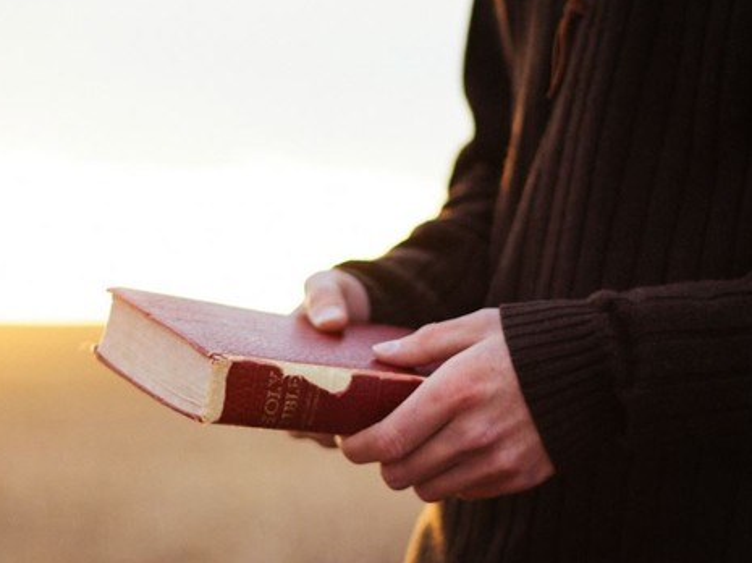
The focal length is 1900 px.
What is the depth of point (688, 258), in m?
1.162
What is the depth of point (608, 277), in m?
1.183
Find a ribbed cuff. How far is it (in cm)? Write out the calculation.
Location: (565, 372)
Endpoints: (544, 301), (587, 450)
Size in pixels = sqrt((587 - 544)^2 + (450 - 301)^2) = 155 px
Physical size: about 8.6 cm
Depth = focal length * physical size / size in pixels = 1900 * 8.6 / 155 = 105.4 cm
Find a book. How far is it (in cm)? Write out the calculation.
Location: (249, 363)
Endpoints: (104, 337), (414, 389)
Size in pixels = sqrt((414 - 104)^2 + (389 - 337)^2) = 314 px
Physical size: about 17.7 cm
Depth = focal length * physical size / size in pixels = 1900 * 17.7 / 314 = 107.1 cm
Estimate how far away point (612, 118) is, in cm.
119.9
